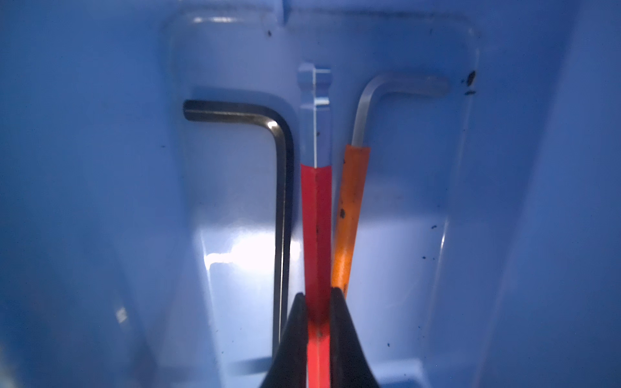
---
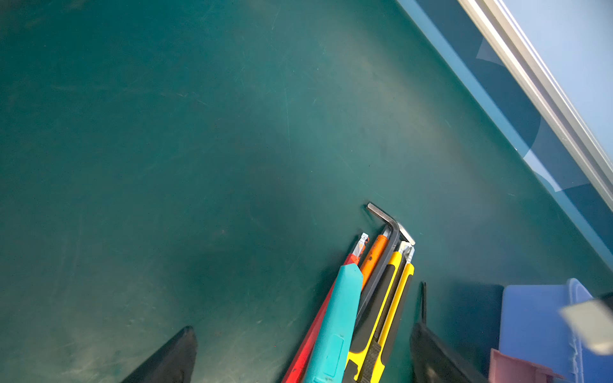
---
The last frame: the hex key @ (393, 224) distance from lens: 223mm
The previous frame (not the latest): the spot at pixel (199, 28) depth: 81mm
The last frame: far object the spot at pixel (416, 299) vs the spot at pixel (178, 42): the spot at pixel (416, 299)
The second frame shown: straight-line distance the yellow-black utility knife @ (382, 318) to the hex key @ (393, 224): 86mm
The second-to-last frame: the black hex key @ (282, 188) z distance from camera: 104mm
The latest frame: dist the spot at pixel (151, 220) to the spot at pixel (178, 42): 144mm
